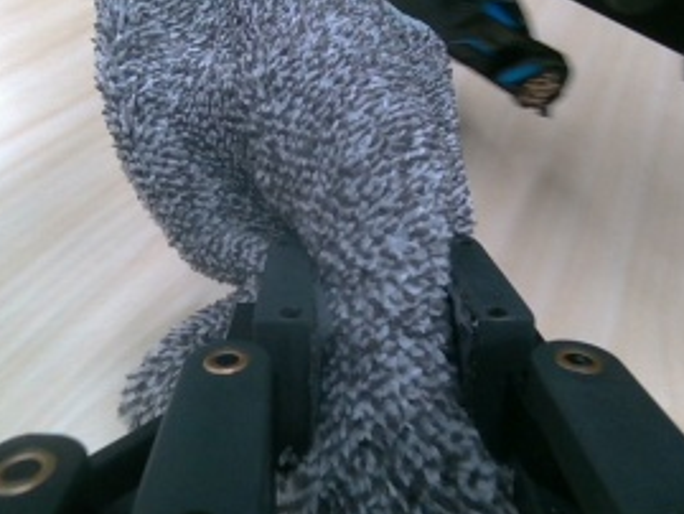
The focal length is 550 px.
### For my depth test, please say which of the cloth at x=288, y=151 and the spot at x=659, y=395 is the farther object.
The spot at x=659, y=395 is the more distant one.

